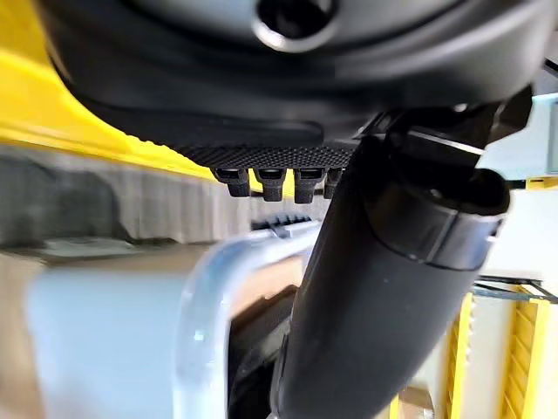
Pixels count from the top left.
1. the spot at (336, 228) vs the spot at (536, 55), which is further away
the spot at (336, 228)
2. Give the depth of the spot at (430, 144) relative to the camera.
5.0 centimetres
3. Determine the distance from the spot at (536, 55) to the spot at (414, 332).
5.6 centimetres
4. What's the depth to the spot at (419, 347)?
6.3 centimetres
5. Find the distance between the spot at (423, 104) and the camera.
4.7 centimetres
